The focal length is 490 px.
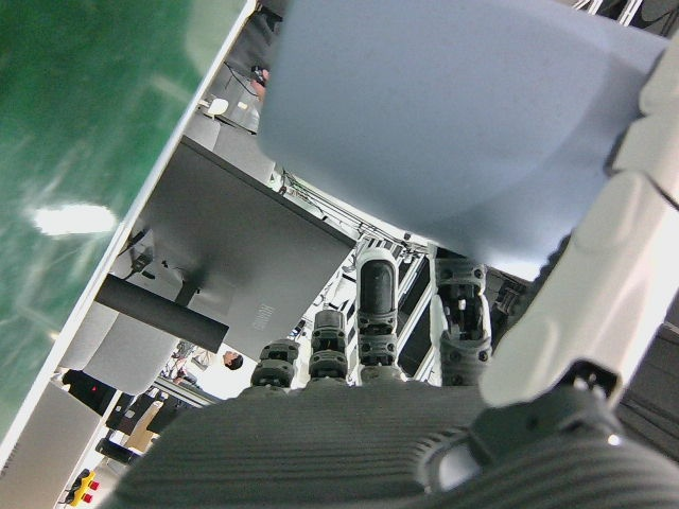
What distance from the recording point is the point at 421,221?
128 mm

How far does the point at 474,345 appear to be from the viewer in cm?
15.2

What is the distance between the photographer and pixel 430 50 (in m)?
0.102

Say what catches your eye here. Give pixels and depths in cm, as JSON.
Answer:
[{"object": "cup", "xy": [457, 128], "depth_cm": 10.6}]

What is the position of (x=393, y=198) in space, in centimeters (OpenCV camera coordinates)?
(1.3, -1.5, 12.4)

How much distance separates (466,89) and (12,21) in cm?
11.5

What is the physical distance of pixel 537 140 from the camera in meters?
0.104

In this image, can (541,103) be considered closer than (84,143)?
Yes

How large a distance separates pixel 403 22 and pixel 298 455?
3.38 inches

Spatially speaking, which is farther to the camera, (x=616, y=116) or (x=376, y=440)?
(x=616, y=116)

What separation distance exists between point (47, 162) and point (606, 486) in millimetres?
187

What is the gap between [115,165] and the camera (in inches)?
9.02

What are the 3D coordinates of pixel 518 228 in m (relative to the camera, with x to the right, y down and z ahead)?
(0.042, -0.007, 0.118)

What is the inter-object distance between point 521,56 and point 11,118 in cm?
13.9

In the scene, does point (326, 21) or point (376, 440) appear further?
point (326, 21)

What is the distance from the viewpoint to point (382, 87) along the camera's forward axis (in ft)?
0.348

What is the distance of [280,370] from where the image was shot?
0.611ft

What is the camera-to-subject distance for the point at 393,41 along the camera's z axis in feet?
0.337
